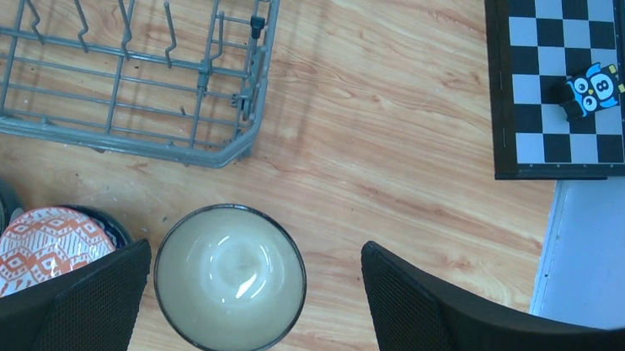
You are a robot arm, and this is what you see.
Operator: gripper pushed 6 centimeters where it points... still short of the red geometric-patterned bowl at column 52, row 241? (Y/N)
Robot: Y
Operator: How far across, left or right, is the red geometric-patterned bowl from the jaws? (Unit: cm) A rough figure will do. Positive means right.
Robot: -19
